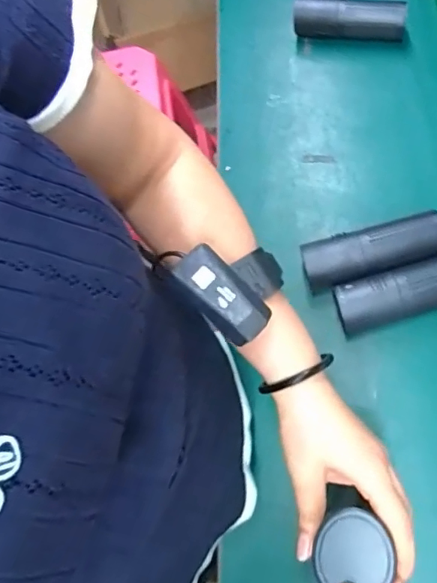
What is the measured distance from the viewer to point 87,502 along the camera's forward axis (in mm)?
224

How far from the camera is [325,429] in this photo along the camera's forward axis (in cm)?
35.4

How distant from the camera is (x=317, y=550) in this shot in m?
0.348

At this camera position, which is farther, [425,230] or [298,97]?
[298,97]

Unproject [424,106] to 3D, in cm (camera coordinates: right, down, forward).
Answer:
(28.1, -25.2, 57.0)

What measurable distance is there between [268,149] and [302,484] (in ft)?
1.385

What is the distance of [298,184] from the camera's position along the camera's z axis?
0.598 metres

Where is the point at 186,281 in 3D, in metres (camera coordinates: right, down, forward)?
(-0.016, -0.012, 0.329)

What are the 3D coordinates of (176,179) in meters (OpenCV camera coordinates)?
(-0.026, -0.086, 0.349)

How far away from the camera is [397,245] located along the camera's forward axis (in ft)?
1.642

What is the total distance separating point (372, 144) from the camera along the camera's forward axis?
584 mm

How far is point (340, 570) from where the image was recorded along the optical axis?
34.2 cm

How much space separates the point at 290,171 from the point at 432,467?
37.0 centimetres

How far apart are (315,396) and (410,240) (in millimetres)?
233

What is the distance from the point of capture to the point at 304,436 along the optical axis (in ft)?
1.163

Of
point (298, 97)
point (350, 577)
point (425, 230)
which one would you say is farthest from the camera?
point (298, 97)

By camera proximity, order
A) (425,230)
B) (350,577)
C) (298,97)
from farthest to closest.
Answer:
(298,97), (425,230), (350,577)

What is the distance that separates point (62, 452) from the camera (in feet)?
0.680

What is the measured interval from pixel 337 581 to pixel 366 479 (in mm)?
60

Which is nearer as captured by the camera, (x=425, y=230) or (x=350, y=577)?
(x=350, y=577)

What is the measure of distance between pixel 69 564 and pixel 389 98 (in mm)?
596
